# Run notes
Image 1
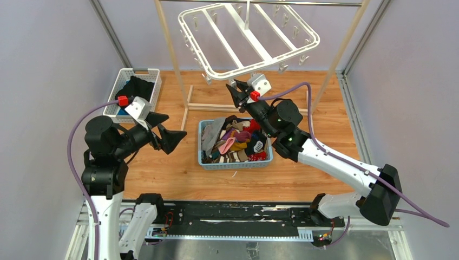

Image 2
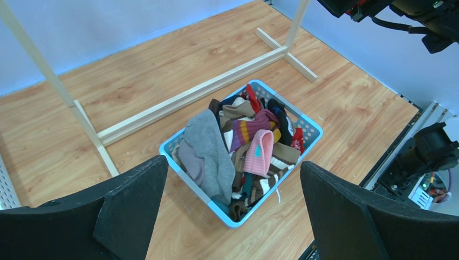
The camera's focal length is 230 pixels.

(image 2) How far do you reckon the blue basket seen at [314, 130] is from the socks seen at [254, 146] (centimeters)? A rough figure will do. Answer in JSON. {"estimate_cm": 18}
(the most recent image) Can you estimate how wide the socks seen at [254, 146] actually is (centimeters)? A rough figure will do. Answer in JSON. {"estimate_cm": 4}
